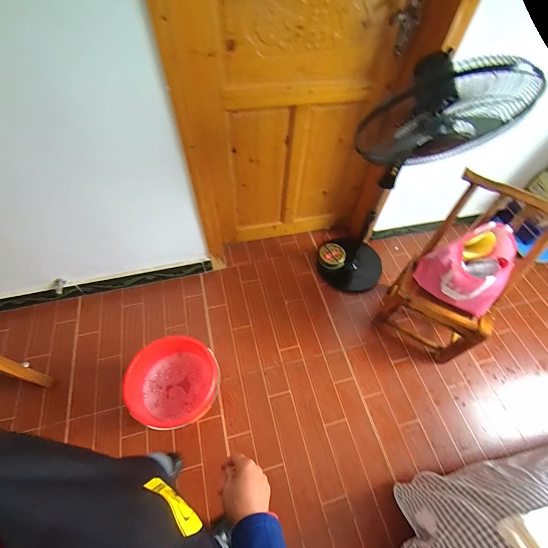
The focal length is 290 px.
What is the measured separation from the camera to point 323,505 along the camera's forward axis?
102.1 centimetres

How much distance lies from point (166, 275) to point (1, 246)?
648 millimetres

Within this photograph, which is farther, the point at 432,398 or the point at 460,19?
the point at 432,398

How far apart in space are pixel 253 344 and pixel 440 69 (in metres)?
1.19

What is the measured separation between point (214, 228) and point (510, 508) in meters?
1.47

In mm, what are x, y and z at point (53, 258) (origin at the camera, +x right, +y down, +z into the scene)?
(-968, -63, 1305)

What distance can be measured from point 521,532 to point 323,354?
0.81 meters

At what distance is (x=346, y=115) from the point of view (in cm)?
122.1

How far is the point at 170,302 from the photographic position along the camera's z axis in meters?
1.52

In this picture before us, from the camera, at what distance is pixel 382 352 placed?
134.6 cm

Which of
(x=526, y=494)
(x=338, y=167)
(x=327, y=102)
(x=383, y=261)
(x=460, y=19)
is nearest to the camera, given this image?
(x=526, y=494)

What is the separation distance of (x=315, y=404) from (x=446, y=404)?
575 mm

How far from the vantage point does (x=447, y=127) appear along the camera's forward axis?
2.487 feet

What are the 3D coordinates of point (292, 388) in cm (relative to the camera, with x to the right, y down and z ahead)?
(8.4, 50.8, 125.3)

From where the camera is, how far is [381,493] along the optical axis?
102.5 centimetres

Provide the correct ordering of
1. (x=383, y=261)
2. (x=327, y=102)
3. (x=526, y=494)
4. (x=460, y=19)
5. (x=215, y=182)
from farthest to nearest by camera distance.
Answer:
(x=383, y=261)
(x=215, y=182)
(x=327, y=102)
(x=460, y=19)
(x=526, y=494)

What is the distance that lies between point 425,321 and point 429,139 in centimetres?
98.1

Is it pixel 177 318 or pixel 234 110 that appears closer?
pixel 234 110

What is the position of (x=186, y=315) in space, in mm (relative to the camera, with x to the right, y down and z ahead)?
(-444, 219, 1489)

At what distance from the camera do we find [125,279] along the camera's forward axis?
149.8cm

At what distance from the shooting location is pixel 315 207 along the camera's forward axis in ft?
5.32

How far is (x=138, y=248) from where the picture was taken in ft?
4.47

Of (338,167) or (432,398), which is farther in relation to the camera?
(338,167)
